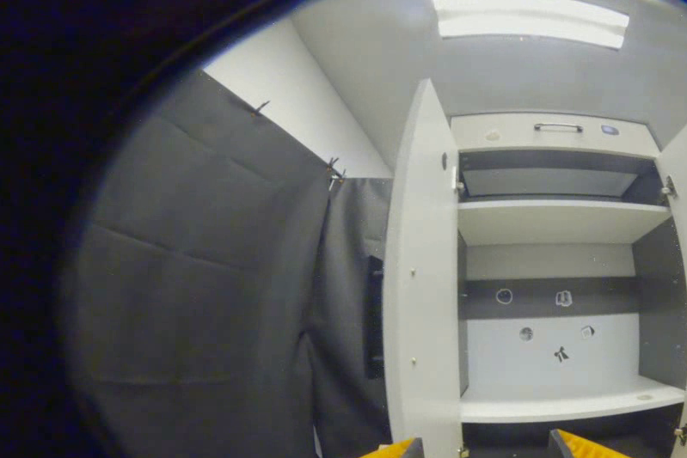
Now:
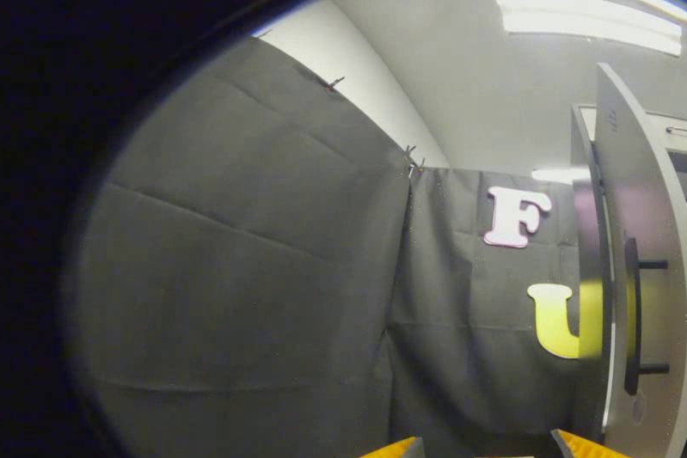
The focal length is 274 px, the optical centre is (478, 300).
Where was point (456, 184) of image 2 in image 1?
[370, 193]
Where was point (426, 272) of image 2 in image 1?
[337, 278]
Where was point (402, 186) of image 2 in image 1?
[321, 198]
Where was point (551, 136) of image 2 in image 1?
hidden
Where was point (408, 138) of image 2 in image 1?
[335, 149]
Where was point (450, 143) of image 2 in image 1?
[384, 145]
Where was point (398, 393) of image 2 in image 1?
[319, 387]
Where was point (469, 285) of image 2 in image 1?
[376, 288]
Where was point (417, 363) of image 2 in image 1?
[332, 360]
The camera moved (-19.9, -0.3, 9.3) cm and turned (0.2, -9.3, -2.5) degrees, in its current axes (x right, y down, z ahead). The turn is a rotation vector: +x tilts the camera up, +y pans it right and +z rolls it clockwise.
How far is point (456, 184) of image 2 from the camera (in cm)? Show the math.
Match in image 1: (370, 193)
Lens distortion: too large to triangulate
Depth by eye: about 114.6 cm
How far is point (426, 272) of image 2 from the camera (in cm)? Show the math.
Match in image 1: (337, 278)
Lens distortion: too large to triangulate
Depth by eye: about 98.3 cm
